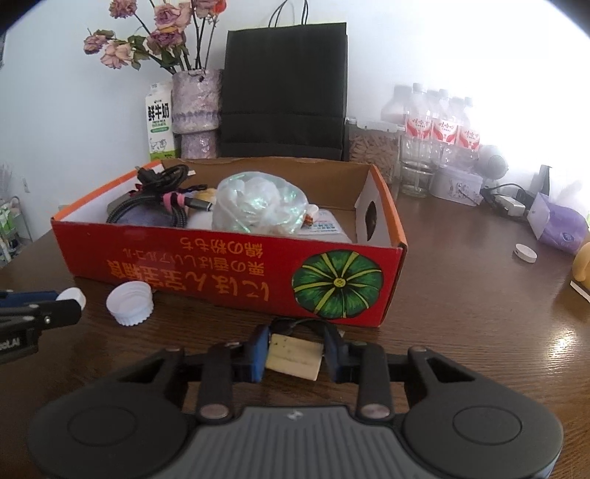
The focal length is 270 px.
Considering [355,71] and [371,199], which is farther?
[355,71]

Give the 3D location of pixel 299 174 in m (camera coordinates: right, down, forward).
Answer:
(0.006, -0.128, 0.368)

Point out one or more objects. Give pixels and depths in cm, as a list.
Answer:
- yellowish padlock (294, 355): 15.2 cm

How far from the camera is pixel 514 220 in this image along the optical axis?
423 mm

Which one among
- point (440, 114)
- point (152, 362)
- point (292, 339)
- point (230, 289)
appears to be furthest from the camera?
point (440, 114)

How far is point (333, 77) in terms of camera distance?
0.42m

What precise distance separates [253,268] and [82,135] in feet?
3.44

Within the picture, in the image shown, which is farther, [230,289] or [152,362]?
[230,289]

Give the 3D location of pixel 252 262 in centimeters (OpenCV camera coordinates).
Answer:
(-2.8, -0.3, 17.9)

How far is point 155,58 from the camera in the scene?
426 millimetres

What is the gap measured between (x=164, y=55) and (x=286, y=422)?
0.70 metres

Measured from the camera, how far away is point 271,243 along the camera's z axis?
167mm

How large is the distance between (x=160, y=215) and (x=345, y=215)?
0.24m

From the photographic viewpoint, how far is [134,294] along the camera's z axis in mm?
198

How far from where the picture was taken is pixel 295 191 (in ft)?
0.61

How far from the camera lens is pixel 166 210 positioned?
258 mm

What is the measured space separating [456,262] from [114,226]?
1.144 ft

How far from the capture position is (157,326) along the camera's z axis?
0.633 feet
